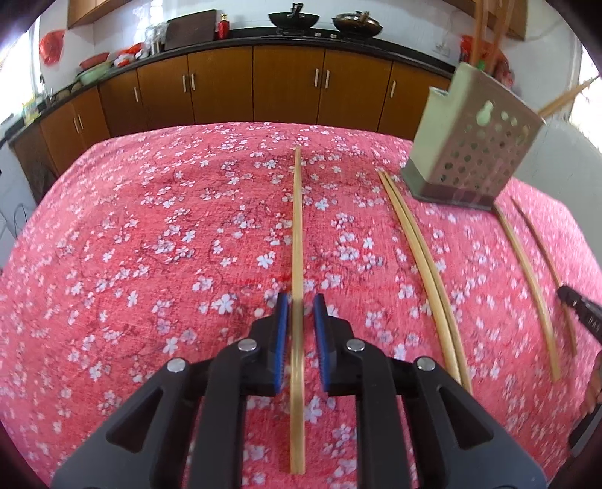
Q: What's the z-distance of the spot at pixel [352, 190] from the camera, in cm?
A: 20 cm.
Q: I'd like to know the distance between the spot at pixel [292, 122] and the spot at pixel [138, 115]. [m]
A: Around 1.03 m, point to point.
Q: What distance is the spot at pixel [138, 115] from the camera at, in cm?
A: 106 cm.
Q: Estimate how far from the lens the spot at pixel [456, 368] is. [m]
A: I'd say 0.10 m.
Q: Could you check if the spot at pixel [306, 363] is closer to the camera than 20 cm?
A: Yes
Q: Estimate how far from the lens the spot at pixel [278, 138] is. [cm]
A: Estimated at 25 cm.
